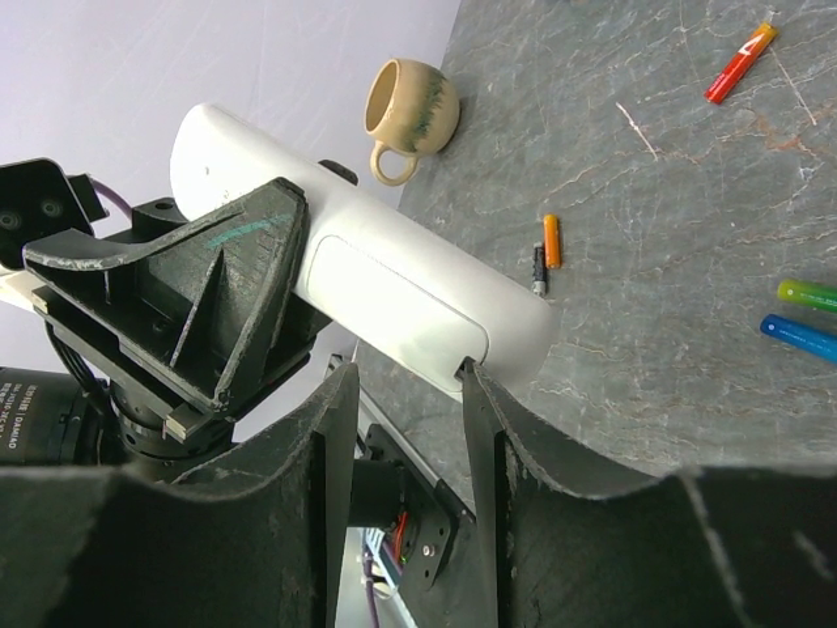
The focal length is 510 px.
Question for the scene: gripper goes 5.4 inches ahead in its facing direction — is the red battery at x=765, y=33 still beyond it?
Yes.
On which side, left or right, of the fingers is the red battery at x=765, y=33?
Right.
